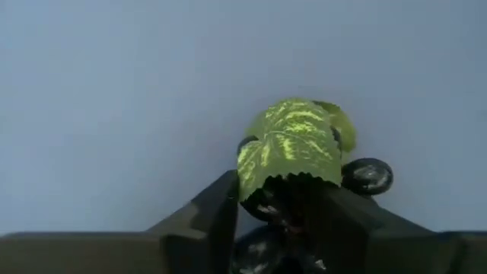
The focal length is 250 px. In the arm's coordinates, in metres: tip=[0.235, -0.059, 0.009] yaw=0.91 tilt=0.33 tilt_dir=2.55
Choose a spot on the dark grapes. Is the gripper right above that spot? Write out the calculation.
Dark grapes: pixel (278, 209)
Spot straight below the gripper: (268, 182)
Offset right in the image ≈ 0.003 m
Offset up in the image ≈ -0.008 m
Image right, in the arm's axes = (cos(yaw), sin(yaw)) = (cos(0.91), sin(0.91)) = (0.614, 0.790)
Image up, in the arm's axes = (-sin(yaw), cos(yaw)) = (-0.790, 0.614)
Move = offset right · image right + offset up · image up = 0.003 · (0.614, 0.790) + (-0.008) · (-0.790, 0.614) = (0.008, -0.003) m
Goal = tip + move = (0.235, -0.059) + (0.008, -0.003) = (0.243, -0.062) m
Length of the move = √(0.008² + (-0.003)²) = 0.009 m
Lined up (within 0.02 m)? 0.009 < 0.02, so yes
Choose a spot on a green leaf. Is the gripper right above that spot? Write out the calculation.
Green leaf: pixel (292, 144)
Spot straight below the gripper: (268, 182)
Offset right in the image ≈ 0.006 m
Offset up in the image ≈ 0.018 m
Image right, in the arm's axes = (cos(yaw), sin(yaw)) = (cos(0.91), sin(0.91)) = (0.614, 0.790)
Image up, in the arm's axes = (-sin(yaw), cos(yaw)) = (-0.790, 0.614)
Move = offset right · image right + offset up · image up = 0.006 · (0.614, 0.790) + 0.018 · (-0.790, 0.614) = (-0.011, 0.016) m
Goal = tip + move = (0.235, -0.059) + (-0.011, 0.016) = (0.224, -0.043) m
Length of the move = √((-0.011)² + 0.016²) = 0.019 m
Lined up (within 0.02 m)? 0.019 < 0.02, so yes
